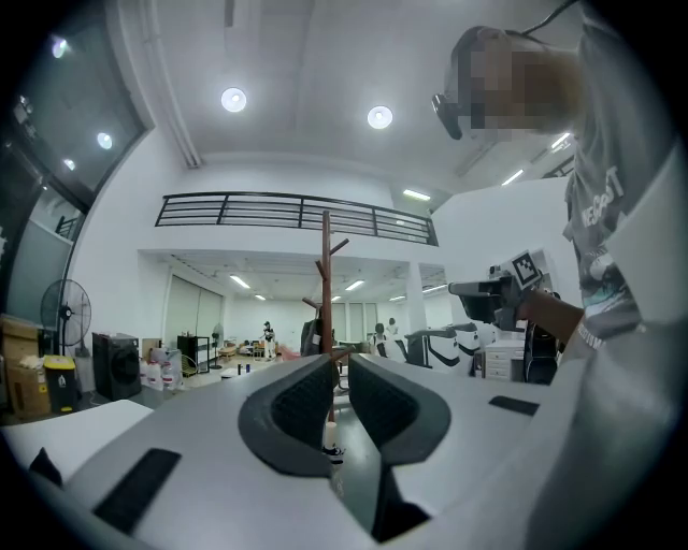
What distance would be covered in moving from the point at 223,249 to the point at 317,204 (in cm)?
192.6

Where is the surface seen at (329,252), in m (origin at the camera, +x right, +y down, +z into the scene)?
(-0.038, -0.086, 0.619)

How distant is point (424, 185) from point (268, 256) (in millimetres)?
4880

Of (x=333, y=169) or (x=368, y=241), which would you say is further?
(x=333, y=169)

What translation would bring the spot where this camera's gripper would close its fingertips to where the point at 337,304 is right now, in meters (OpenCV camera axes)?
(-0.122, 1.304, 7.341)

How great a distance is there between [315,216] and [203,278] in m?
4.260

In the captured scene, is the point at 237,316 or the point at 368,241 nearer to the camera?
the point at 368,241

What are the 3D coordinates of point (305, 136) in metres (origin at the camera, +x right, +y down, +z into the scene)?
(-0.750, -3.107, 2.952)

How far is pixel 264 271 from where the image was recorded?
3689mm

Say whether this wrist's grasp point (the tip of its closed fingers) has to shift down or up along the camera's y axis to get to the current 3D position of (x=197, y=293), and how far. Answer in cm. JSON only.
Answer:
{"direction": "down", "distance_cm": 52.1}

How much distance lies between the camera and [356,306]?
747.3 cm

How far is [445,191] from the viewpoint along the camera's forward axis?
4.457 metres

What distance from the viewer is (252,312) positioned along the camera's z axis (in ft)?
21.146

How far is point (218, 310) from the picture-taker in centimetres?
544.5

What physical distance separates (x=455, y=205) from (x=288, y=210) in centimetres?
345.6

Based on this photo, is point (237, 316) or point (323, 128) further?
point (237, 316)

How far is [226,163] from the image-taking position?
115.47 inches

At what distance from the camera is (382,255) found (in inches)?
114.89

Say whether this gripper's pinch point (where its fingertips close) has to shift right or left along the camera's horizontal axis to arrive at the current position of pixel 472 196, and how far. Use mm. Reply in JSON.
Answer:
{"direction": "right", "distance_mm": 2600}

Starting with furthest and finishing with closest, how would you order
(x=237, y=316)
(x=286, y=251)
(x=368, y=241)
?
1. (x=237, y=316)
2. (x=368, y=241)
3. (x=286, y=251)

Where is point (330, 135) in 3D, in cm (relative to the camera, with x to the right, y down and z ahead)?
(-19.9, -314.7, 299.3)

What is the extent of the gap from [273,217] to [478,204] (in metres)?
3.871

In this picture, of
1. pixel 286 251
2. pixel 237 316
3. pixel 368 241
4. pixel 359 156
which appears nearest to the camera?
pixel 286 251

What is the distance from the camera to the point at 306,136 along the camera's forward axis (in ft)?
9.690

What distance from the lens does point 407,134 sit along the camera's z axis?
303.0 centimetres

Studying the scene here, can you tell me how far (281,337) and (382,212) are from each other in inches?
243.00

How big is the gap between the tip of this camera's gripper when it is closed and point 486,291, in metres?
0.319
